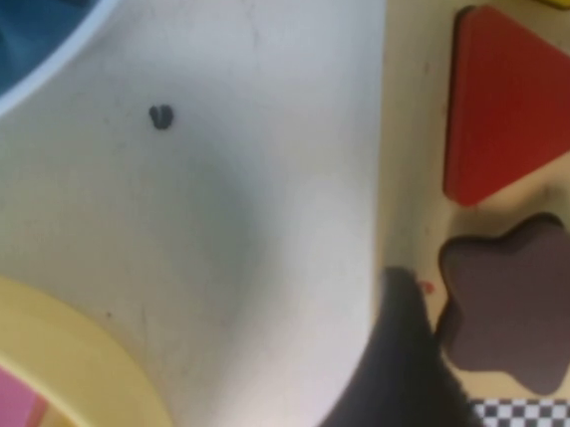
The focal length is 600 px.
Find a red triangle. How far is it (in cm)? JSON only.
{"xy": [527, 104], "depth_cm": 11.1}
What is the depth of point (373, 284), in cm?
12.6
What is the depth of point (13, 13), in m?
0.114
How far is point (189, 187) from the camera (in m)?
0.125
